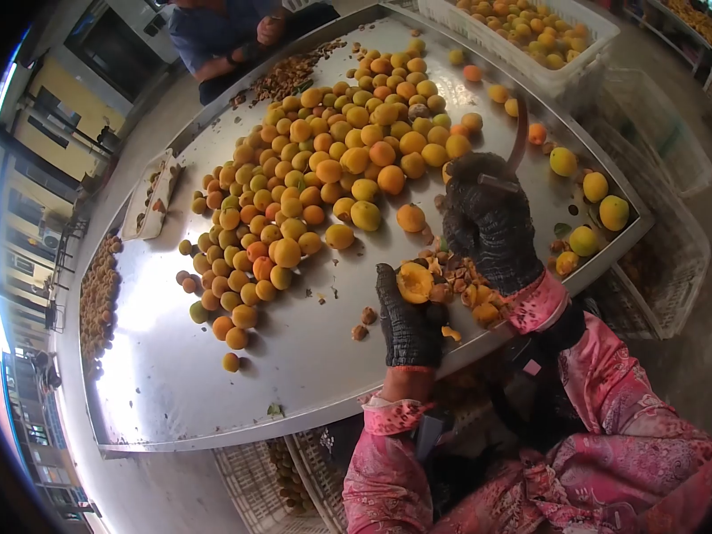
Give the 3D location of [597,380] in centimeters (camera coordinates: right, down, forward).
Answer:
(25.5, 13.0, 18.8)

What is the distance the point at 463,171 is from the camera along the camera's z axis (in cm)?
19.5

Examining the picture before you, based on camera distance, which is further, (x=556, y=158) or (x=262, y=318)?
(x=262, y=318)

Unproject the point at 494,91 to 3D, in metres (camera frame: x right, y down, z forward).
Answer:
(0.262, -0.340, 0.397)

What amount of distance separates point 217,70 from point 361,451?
42.70 inches

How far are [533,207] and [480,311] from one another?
18.9 cm

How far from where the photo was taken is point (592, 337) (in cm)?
19.4

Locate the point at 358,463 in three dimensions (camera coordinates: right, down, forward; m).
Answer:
(-0.003, 0.240, 0.271)

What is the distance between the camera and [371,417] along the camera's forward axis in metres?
0.277

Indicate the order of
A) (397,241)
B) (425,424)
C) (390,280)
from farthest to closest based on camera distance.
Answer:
(397,241), (390,280), (425,424)

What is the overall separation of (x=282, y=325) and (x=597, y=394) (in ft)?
1.576

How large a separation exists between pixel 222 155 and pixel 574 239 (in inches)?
33.84

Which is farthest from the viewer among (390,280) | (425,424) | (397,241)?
(397,241)

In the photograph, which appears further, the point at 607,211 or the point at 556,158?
the point at 556,158

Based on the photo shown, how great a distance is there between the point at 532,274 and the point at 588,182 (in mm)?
260

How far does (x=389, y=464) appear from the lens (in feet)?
0.843

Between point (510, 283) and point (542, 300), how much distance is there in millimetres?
39

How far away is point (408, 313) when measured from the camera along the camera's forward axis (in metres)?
0.293

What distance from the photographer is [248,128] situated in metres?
0.672

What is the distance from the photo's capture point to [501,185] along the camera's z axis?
0.612 feet

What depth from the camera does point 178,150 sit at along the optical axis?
0.798m

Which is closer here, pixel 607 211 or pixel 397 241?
pixel 607 211

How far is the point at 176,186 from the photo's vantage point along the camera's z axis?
745 millimetres
